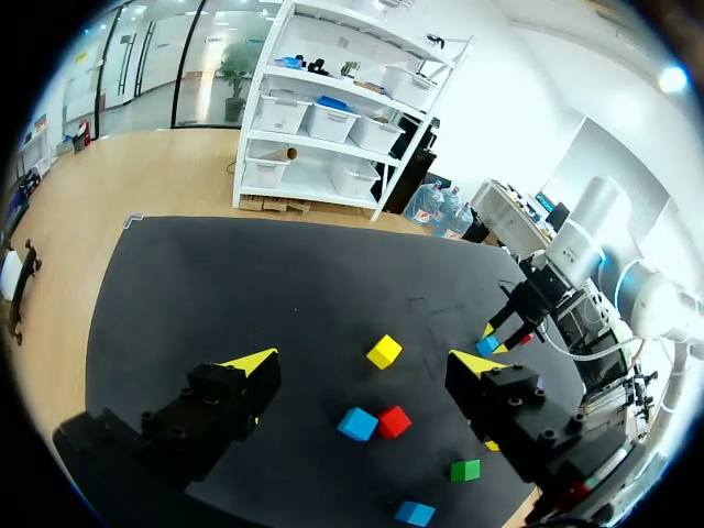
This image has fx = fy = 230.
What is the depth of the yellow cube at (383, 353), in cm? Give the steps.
True span: about 4.4 cm
Edges: (373, 365), (395, 341)
Apparent span = sqrt((395 - 373)^2 + (365 - 341)^2) = 33 px
Depth = focal length * true span / apparent span = 230 * 4.4 / 33 = 30.7 cm
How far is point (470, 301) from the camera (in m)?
0.48
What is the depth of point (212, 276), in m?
0.28
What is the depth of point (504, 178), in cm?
240.1
